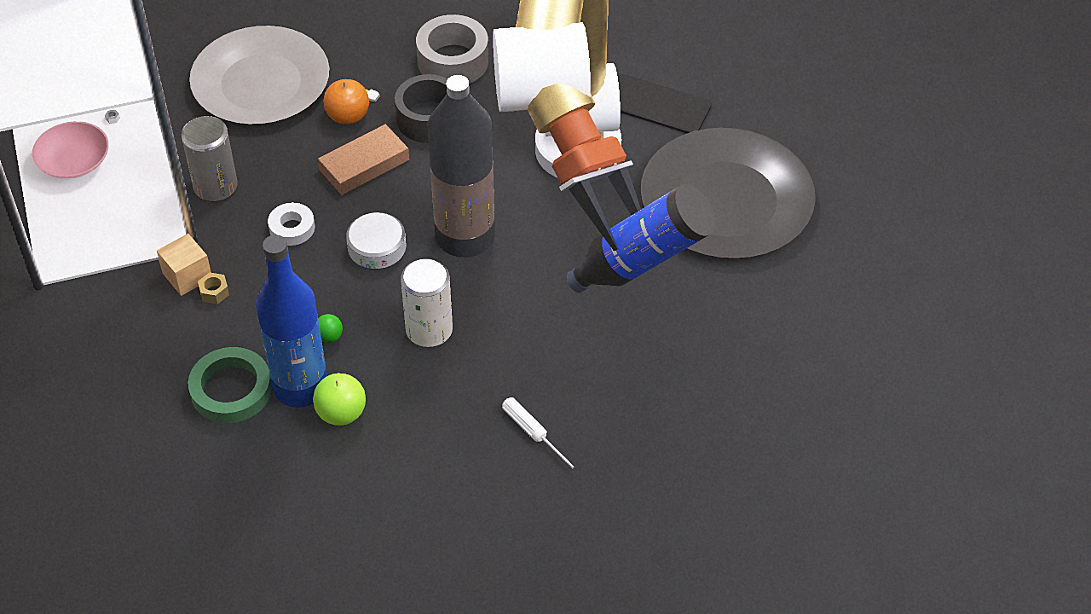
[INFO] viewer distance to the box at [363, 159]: 2.65 metres
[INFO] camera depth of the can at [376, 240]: 2.54 metres
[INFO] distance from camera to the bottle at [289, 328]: 2.27 metres
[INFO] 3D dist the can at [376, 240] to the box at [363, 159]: 0.17 metres
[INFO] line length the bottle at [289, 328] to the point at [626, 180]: 0.48 metres
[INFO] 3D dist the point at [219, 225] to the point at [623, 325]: 0.62 metres
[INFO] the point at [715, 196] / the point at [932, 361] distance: 0.41 metres
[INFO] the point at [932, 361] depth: 2.46 metres
